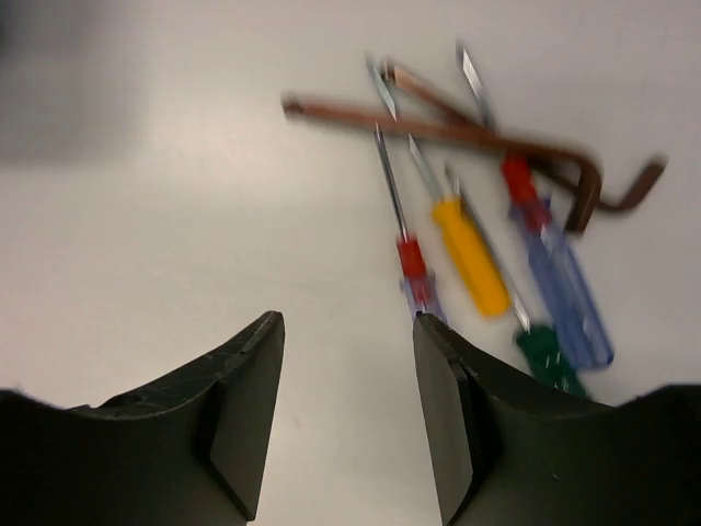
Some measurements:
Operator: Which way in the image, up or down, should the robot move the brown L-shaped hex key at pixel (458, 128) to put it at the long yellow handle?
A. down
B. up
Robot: A
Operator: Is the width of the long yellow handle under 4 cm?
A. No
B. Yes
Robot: B
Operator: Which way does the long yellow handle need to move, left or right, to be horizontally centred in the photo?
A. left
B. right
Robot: A
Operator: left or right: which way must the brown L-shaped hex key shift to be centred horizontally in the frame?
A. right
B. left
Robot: B
